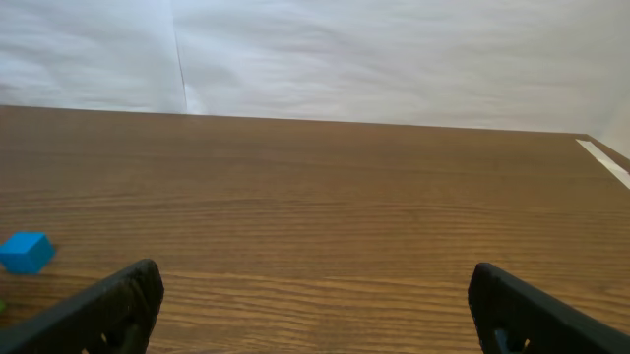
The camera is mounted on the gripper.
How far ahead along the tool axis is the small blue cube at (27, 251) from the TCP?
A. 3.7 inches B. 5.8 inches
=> B.
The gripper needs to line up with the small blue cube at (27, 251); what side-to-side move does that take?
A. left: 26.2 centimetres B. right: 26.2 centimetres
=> A.
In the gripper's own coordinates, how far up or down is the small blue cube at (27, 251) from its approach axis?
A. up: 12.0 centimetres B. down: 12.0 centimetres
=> B.
